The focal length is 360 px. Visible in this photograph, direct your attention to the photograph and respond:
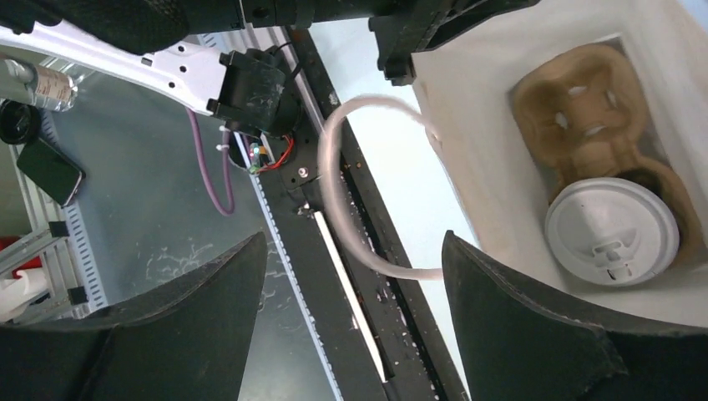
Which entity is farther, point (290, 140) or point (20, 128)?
point (20, 128)

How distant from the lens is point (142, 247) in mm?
578

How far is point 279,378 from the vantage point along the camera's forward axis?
0.496m

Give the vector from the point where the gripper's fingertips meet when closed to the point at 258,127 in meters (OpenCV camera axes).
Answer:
(-0.105, -0.096, 0.237)

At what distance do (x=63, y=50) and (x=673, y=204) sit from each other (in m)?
0.521

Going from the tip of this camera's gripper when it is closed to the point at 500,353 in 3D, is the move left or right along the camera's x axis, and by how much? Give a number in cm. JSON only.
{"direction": "right", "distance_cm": 3.7}

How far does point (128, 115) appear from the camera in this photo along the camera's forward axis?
59.9 cm

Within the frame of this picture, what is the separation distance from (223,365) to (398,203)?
37.2 cm

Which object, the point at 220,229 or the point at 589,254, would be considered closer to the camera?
the point at 589,254

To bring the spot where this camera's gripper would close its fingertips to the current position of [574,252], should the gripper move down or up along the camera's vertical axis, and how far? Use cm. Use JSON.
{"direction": "down", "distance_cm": 2.8}

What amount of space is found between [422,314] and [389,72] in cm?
35.1

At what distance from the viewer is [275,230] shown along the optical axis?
0.505 metres

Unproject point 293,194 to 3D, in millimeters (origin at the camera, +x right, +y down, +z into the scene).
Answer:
(-88, -9, 497)

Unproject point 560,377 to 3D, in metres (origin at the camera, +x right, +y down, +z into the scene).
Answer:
(0.037, 0.032, 0.064)

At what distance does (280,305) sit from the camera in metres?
0.498

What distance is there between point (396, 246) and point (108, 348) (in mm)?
415

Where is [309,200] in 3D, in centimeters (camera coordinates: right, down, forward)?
(-6.5, 0.0, 49.1)

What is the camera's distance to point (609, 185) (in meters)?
0.293

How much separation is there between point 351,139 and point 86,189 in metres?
0.490

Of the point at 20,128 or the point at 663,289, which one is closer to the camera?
the point at 663,289

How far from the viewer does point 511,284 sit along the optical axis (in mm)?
92

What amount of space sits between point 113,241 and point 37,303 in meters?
0.218

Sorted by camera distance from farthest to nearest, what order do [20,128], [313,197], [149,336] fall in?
[20,128], [313,197], [149,336]

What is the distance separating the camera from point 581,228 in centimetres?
30.5

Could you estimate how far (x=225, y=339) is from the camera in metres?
0.102

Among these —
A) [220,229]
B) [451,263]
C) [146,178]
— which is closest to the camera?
[451,263]

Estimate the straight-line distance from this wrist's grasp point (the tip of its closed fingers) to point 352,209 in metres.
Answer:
0.326
